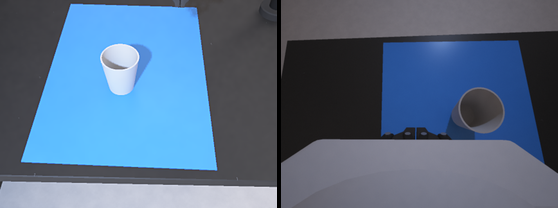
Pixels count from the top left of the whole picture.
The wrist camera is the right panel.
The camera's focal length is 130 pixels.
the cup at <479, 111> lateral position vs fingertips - Right: 14.8 centimetres
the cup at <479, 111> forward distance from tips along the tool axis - 17.5 centimetres
